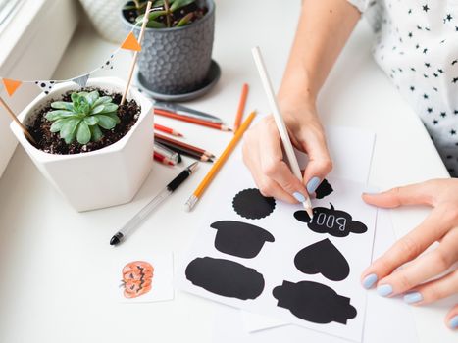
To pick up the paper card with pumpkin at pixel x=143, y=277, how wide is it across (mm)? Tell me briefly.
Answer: It measures about 56 millimeters.
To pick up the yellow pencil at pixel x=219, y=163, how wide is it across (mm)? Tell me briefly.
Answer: It measures about 6 millimeters.
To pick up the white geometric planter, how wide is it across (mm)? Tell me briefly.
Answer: It measures about 126 millimeters.
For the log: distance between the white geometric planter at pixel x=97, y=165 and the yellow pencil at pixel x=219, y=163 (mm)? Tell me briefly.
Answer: Roughly 143 millimeters.
